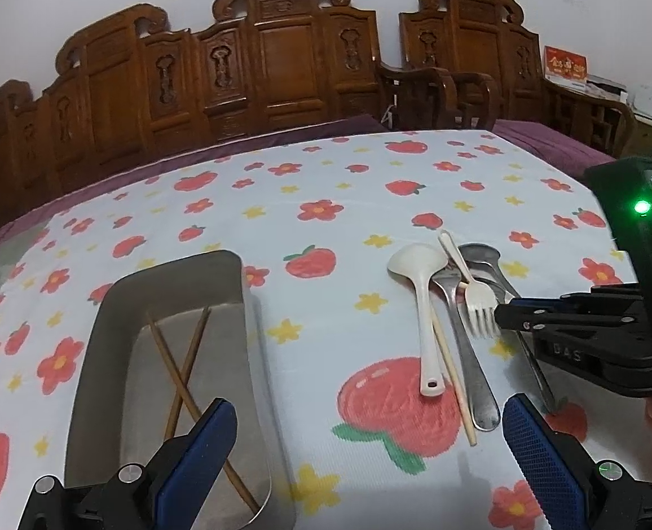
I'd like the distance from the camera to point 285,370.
9.2 inches.
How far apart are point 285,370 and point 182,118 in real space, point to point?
48.3 inches.
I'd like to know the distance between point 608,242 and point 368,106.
43.0 inches.
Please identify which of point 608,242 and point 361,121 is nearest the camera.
Point 608,242.
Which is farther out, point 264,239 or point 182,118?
Point 182,118.
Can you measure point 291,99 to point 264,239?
39.6 inches.
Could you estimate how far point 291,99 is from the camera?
46.9 inches.
